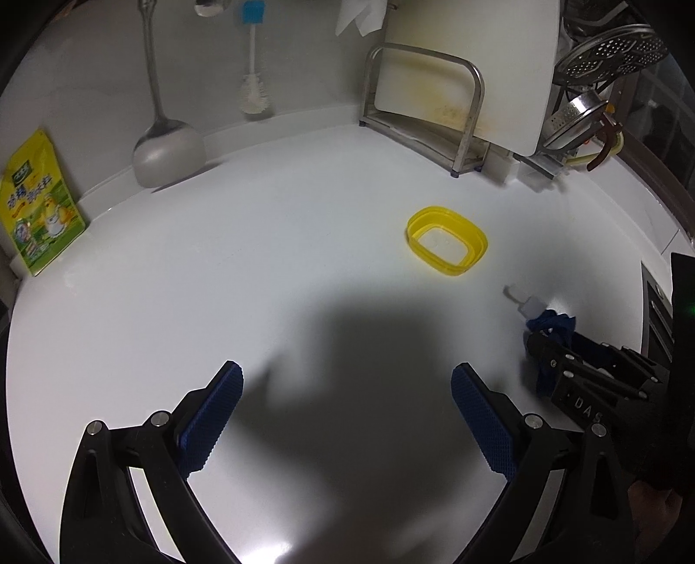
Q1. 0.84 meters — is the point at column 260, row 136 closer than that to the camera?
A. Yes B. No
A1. A.

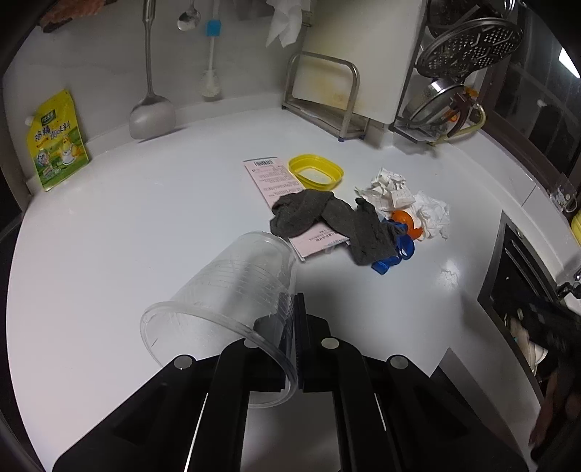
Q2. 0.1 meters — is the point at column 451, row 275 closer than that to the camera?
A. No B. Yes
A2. A.

